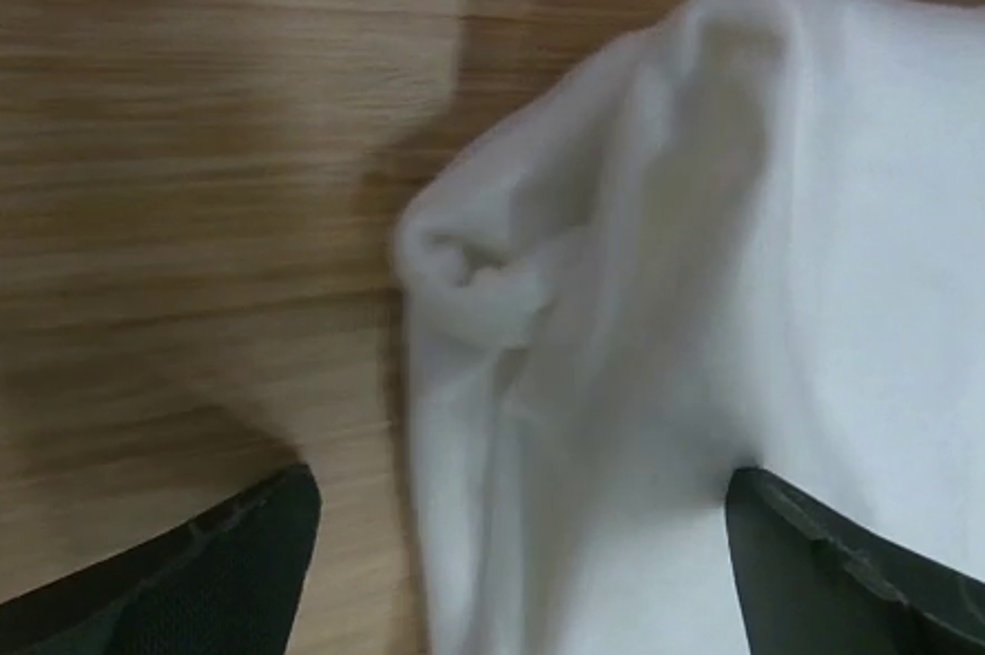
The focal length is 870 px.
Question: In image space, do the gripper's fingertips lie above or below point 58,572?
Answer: In the photo, the gripper's fingertips are above point 58,572.

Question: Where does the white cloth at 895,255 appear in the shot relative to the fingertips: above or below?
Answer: In the shot, the white cloth at 895,255 is above the fingertips.

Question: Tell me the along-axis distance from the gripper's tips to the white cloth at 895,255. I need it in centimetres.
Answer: The white cloth at 895,255: 3.9 centimetres.

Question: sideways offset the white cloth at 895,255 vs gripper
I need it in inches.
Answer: My estimate is 2.8 inches right.

